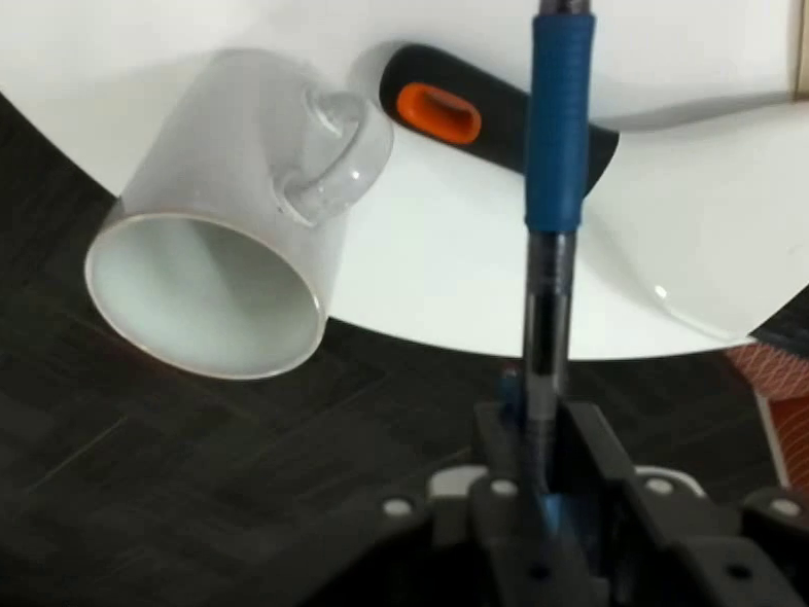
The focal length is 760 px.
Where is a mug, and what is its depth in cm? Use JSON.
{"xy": [237, 145], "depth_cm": 28.0}
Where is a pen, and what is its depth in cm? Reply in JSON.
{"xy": [556, 135], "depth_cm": 13.8}
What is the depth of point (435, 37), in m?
0.321
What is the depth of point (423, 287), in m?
0.437
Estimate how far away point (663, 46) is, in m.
0.314
